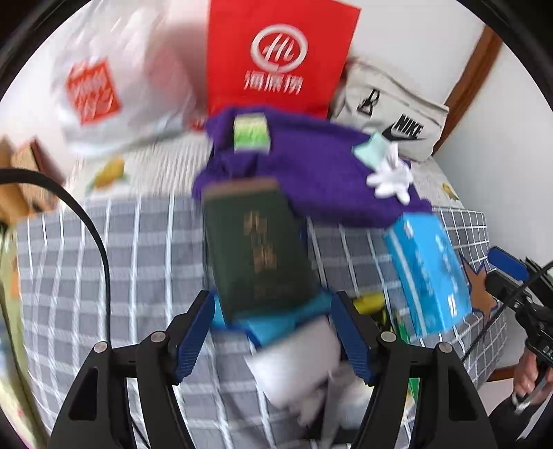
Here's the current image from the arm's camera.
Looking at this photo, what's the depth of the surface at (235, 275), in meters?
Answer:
0.157
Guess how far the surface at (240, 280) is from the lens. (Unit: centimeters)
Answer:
15.6
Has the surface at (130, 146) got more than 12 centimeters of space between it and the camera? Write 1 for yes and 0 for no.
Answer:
1
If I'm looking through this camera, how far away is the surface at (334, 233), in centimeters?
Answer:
26.4
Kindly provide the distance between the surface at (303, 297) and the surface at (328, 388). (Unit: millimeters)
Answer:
100
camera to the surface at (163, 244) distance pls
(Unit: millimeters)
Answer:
212
